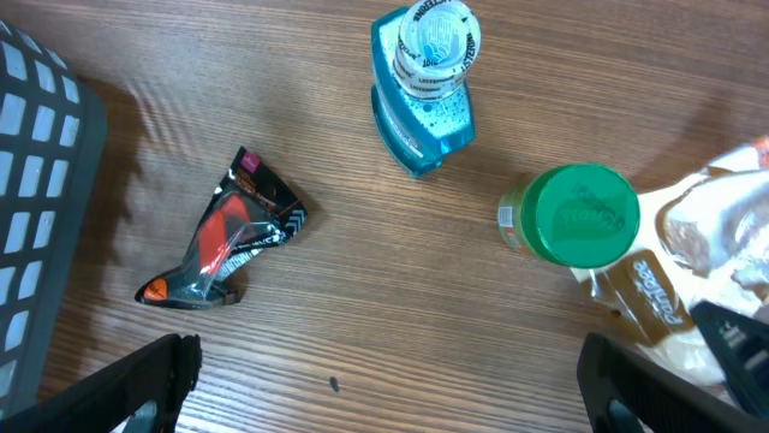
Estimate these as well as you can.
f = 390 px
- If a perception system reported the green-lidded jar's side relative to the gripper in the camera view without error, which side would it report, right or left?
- Right
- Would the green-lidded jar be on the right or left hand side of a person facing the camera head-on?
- Left
